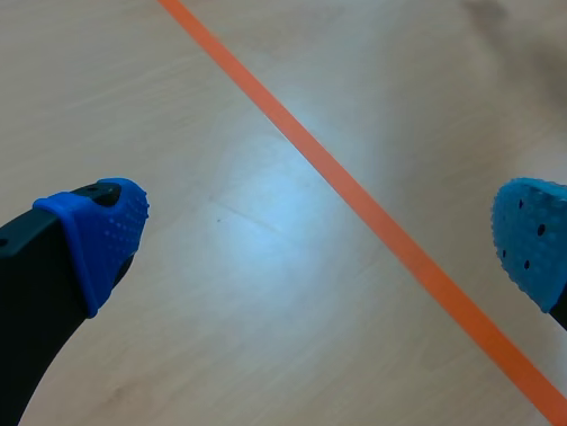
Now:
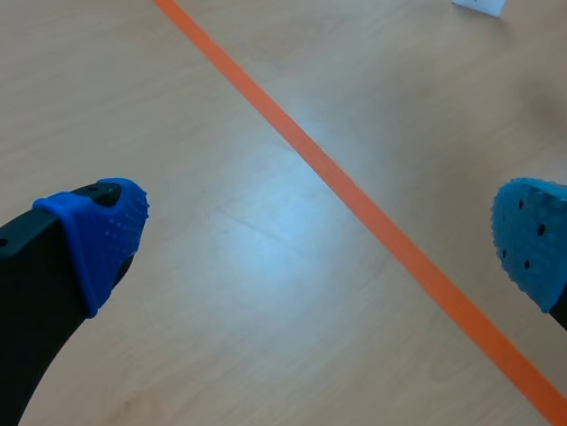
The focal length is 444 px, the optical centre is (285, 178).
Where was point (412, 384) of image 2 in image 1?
[403, 373]
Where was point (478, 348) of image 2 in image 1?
[469, 338]
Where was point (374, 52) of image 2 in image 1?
[369, 43]
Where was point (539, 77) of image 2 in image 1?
[534, 69]
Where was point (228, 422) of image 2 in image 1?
[220, 409]
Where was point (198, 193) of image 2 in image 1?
[192, 182]
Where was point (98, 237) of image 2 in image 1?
on the gripper
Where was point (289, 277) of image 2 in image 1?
[282, 267]
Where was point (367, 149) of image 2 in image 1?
[361, 139]
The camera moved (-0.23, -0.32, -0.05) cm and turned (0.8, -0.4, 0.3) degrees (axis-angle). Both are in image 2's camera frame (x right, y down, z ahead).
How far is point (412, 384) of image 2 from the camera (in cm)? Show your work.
Match in image 1: (403, 373)
Lens distortion: small
Corrected for the turn = (403, 373) rotated by (-0.8, 0.4, -0.3) degrees = (408, 380)
Parallax in x = 408 - 412 = -4 px, too small to triangulate
Estimated depth: about 27.9 cm
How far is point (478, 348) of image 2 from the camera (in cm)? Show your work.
Match in image 1: (469, 338)
Lens distortion: small
Corrected for the turn = (469, 338) rotated by (-0.8, 0.4, -0.3) degrees = (474, 345)
Parallax in x = 474 - 478 = -4 px, too small to triangulate
Estimated depth: about 29.3 cm
